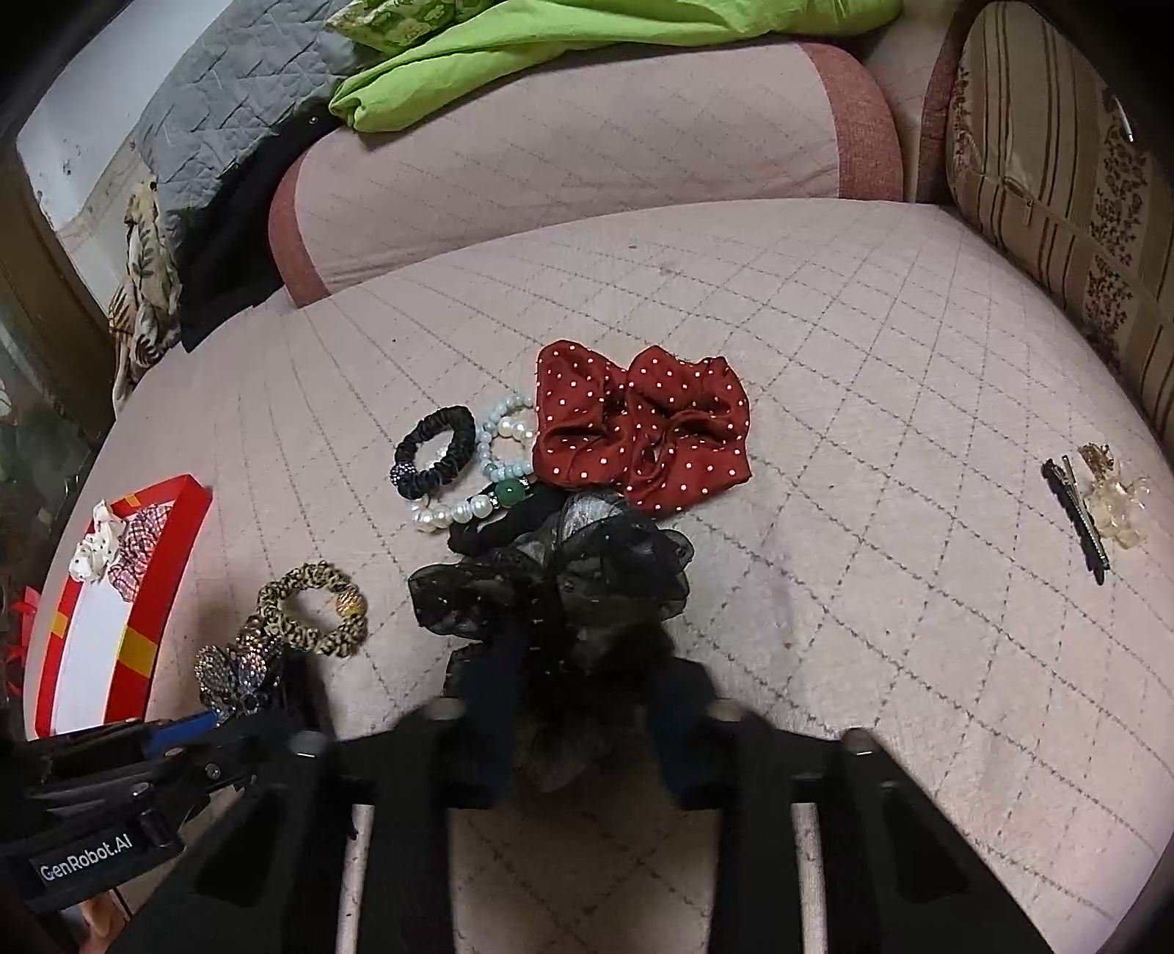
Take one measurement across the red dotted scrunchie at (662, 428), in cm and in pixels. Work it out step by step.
True size: about 7.6 cm
Edges: (539, 423), (745, 436)
Size in pixels = sqrt((745 - 539)^2 + (436 - 423)^2) = 206 px
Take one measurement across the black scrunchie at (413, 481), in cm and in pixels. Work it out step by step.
True size: about 5.2 cm
Edges: (399, 492), (471, 413)
Size in pixels = sqrt((471 - 399)^2 + (492 - 413)^2) = 107 px
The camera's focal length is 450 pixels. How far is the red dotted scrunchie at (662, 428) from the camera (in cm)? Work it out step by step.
Distance = focal length * true size / size in pixels = 450 * 7.6 / 206 = 16.6 cm
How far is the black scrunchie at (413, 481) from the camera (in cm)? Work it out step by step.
Distance = focal length * true size / size in pixels = 450 * 5.2 / 107 = 21.9 cm
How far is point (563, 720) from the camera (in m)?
0.109
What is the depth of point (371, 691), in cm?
15.6
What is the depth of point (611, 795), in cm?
11.9
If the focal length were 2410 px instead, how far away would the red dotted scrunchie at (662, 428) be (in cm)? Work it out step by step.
Distance = focal length * true size / size in pixels = 2410 * 7.6 / 206 = 88.9 cm
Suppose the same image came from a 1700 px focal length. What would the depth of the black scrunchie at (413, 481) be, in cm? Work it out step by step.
Distance = focal length * true size / size in pixels = 1700 * 5.2 / 107 = 82.6 cm
